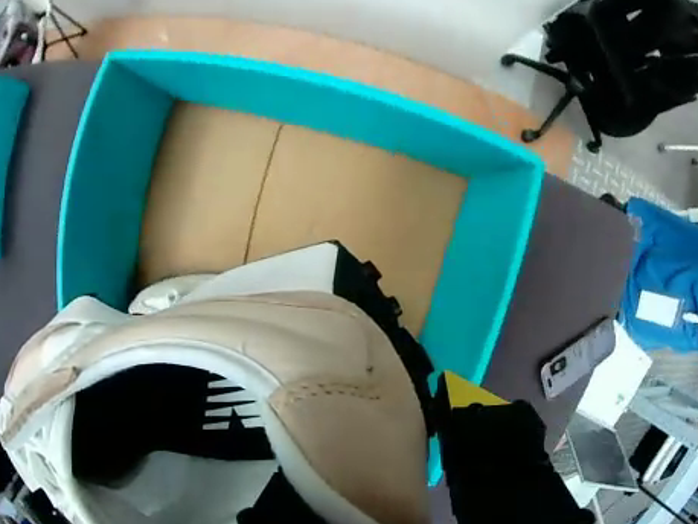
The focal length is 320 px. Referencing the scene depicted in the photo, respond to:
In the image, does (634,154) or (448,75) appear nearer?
(448,75)

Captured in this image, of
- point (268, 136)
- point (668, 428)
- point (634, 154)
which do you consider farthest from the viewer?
point (634, 154)

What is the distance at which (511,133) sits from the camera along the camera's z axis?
1.049 m

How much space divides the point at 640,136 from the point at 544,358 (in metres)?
1.652

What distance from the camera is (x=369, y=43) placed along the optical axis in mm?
925

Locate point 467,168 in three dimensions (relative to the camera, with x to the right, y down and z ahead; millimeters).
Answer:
(110, -90, 282)

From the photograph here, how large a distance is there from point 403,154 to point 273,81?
166 mm

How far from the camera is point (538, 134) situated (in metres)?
1.017

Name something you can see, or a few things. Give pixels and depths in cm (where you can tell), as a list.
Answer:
- shoe (290, 369)
- shoebox (486, 264): 24.3 cm

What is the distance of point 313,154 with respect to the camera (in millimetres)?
317

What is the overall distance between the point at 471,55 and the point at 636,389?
119.0 centimetres

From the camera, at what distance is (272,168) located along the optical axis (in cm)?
31.8

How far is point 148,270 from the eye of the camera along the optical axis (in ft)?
1.088

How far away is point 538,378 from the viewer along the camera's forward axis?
0.379m

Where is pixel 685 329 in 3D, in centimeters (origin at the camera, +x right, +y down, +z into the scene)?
(72.5, 16.4, 40.0)

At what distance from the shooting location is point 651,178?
112.1cm

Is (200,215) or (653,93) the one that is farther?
(653,93)

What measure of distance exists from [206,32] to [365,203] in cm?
114.1
